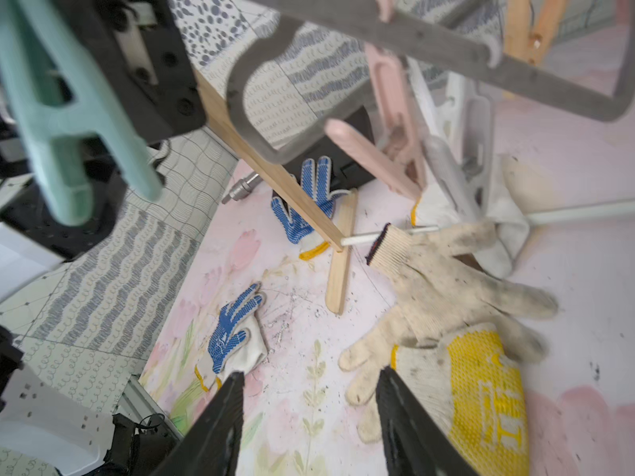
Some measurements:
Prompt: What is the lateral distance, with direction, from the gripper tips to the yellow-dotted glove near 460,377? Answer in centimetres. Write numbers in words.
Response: right fifteen centimetres

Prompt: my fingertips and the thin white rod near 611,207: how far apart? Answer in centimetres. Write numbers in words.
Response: thirty-seven centimetres

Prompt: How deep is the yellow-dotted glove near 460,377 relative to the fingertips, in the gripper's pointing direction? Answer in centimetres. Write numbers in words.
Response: twelve centimetres

